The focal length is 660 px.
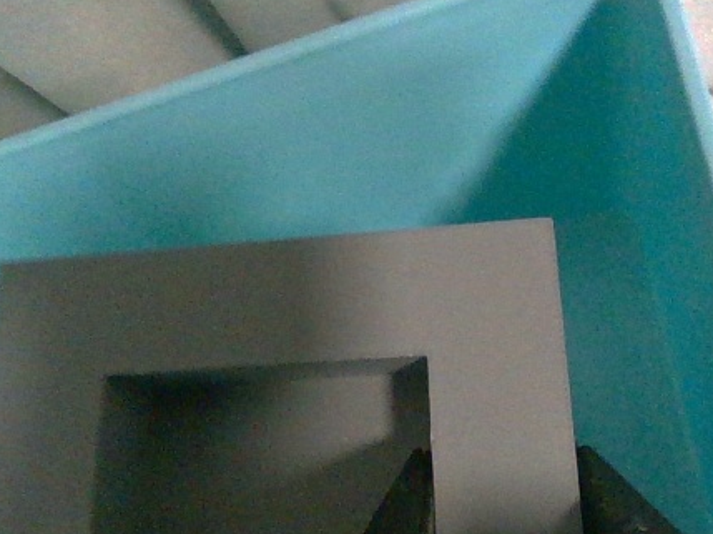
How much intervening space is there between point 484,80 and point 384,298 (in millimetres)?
98

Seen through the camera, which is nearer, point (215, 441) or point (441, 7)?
point (215, 441)

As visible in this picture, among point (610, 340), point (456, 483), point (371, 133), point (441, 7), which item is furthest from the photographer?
point (610, 340)

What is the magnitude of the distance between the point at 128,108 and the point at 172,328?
108 mm

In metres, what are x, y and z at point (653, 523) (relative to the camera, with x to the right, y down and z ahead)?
(0.035, 0.030, 0.073)

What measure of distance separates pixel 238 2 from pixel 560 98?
0.09 meters

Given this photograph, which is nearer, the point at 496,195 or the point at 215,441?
the point at 215,441

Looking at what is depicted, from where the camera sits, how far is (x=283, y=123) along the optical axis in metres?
0.19

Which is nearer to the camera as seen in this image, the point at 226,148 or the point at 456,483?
the point at 456,483

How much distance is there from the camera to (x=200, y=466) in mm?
108

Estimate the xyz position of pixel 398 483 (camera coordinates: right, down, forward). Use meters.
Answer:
(0.005, 0.029, 0.086)

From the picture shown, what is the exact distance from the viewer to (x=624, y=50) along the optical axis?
154 millimetres

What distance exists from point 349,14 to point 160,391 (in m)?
0.12

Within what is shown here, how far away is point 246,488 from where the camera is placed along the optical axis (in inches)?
4.15

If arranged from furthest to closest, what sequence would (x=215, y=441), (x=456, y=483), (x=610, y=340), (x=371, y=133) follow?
(x=610, y=340) > (x=371, y=133) > (x=215, y=441) > (x=456, y=483)

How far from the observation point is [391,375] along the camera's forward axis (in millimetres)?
105

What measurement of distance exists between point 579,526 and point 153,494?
6.7 centimetres

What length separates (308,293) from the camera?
0.10 m

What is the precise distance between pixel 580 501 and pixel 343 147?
13.1 centimetres

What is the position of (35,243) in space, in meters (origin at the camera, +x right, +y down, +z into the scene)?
(-0.111, -0.008, 0.241)

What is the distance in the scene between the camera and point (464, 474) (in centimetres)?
8.4

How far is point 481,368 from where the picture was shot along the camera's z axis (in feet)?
0.29

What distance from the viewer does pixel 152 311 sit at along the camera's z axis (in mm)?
100
